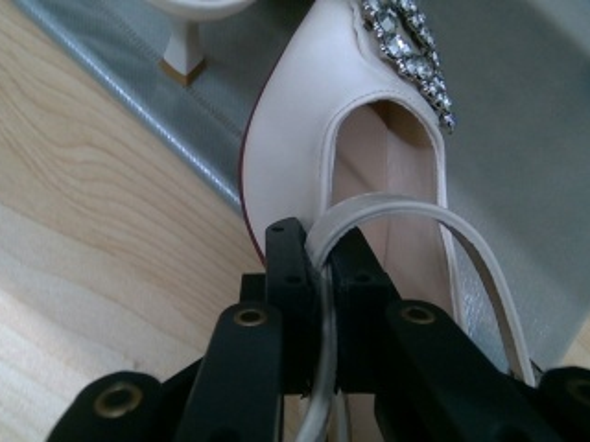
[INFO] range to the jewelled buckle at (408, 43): 136 millimeters
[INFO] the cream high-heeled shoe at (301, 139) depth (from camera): 130 millimeters
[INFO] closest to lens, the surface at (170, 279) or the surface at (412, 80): The surface at (412, 80)
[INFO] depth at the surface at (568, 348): 202 millimeters
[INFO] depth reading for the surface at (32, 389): 145 millimeters
